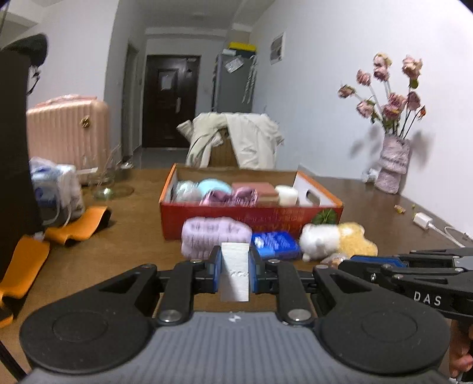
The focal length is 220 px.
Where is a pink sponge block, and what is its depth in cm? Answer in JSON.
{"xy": [202, 234], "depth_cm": 29.5}
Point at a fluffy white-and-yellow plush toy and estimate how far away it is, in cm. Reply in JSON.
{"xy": [321, 240], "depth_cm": 32.3}
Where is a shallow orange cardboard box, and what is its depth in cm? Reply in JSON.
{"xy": [263, 219], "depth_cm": 36.3}
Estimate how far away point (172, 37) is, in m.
3.665
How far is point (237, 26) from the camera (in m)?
2.964
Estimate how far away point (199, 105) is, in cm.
444.6
